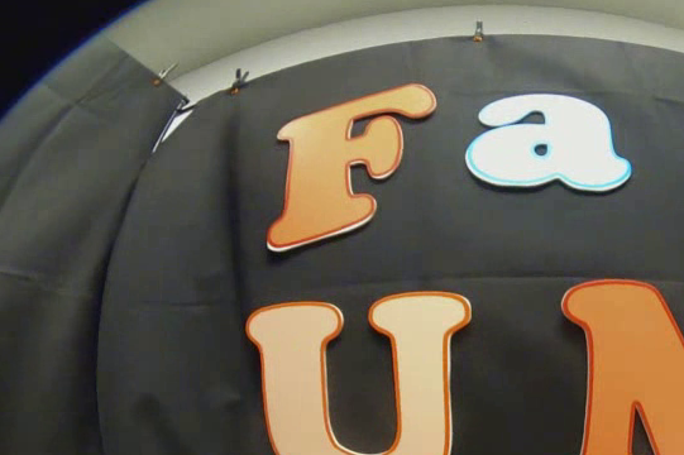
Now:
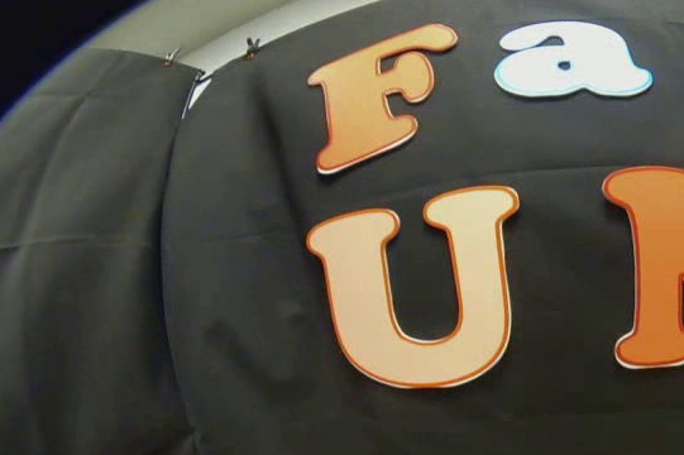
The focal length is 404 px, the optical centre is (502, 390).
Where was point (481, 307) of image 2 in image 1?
[421, 426]
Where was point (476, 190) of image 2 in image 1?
[427, 295]
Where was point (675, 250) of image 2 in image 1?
[631, 377]
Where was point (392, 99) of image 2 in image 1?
[356, 171]
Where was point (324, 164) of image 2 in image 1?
[274, 240]
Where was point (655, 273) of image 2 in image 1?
[608, 401]
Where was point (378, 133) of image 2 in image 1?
[335, 211]
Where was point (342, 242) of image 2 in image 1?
[281, 334]
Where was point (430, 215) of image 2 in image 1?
[376, 318]
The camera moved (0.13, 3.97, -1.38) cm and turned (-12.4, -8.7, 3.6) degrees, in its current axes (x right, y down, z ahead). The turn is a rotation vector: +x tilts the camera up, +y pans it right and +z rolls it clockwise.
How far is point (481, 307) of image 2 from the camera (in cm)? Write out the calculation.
Match in image 1: (421, 426)
Lens distortion: too large to triangulate
Depth by eye: about 31.0 cm
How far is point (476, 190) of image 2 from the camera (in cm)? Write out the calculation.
Match in image 1: (427, 295)
Lens distortion: too large to triangulate
Depth by eye: about 27.1 cm
